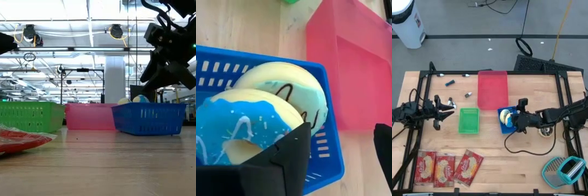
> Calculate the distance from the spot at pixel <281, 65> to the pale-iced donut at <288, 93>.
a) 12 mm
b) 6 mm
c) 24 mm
c
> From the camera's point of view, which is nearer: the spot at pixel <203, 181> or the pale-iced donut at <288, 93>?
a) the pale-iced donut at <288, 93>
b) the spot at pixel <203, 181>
b
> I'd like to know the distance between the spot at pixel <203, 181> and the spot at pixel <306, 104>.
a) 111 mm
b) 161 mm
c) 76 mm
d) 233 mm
a
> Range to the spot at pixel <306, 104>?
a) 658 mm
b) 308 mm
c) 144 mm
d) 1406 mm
c
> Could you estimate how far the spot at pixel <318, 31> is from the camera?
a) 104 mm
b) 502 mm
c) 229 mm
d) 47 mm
c
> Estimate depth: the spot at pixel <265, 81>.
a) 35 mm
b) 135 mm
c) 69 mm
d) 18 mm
b
